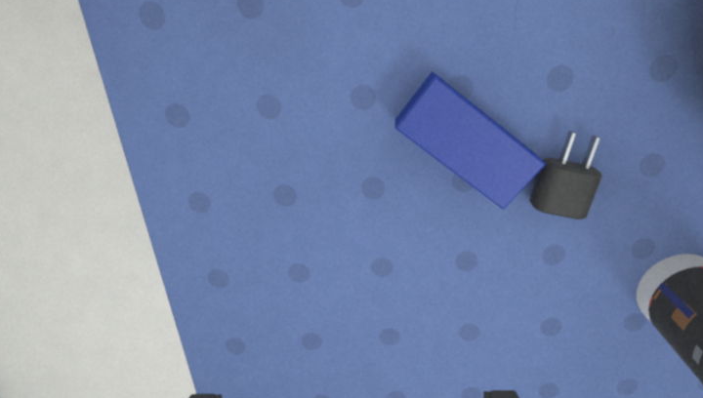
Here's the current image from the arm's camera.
Tell me the distance from the viewpoint to the plug at [566, 183].
=> around 9.5 inches
From this vantage point, how far off is the point at [650, 158]?
=> around 9.9 inches
Measure how far the block at [468, 141] and the plug at [566, 183] are from each other.
=> around 2.3 inches
I want to know how far the point at [561, 221] is from the camera.
=> around 10.6 inches
Does the block at [468, 141] fall at a range of less than 4 inches from the camera? Reply YES or NO.
=> NO
Say the depth of the point at [479, 65].
=> around 9.6 inches
Okay, the point at [306, 368] versus the point at [487, 28]: which one's closer to the camera?
=> the point at [487, 28]
If I drew a straight line from the point at [17, 194] to the point at [650, 158], how long would it be?
=> around 50.8 inches
